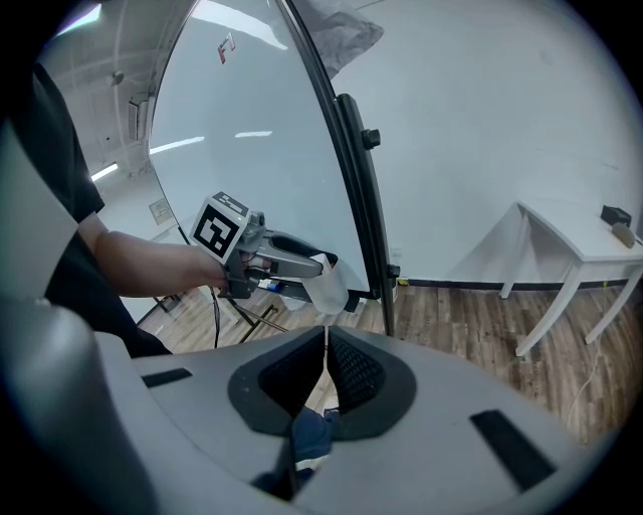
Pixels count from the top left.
Where along the depth axis is pixel 194,292, counting from the camera?
approx. 246.6 centimetres

Pixel 244,209 or pixel 431,190, which one's closer?
pixel 244,209

Compute the depth of pixel 405,290 in camera coordinates.
approx. 129.7 centimetres

Which object lies further away from the lens, pixel 244,216 or pixel 313,270?
pixel 313,270

does pixel 415,191 exceed 200 centimetres in distance from the camera
True or false?
false

Length of the straight line joining pixel 194,292 and pixel 405,290?
approx. 363.3 centimetres

Estimate the true distance between pixel 415,191 and pixel 244,216.
approx. 105.5 centimetres

